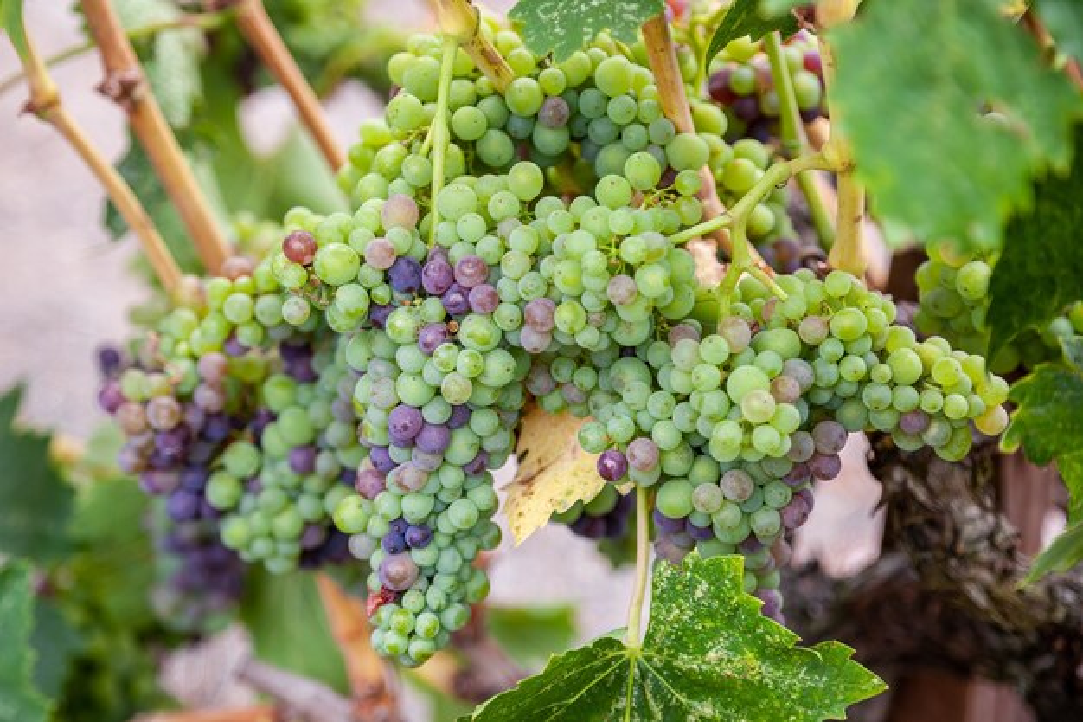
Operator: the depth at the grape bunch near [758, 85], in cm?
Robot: about 70 centimeters
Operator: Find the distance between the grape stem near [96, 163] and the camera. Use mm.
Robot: about 764 millimeters
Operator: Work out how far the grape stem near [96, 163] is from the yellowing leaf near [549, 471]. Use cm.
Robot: about 26 centimeters
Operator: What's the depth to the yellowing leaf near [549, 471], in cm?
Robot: about 63 centimeters
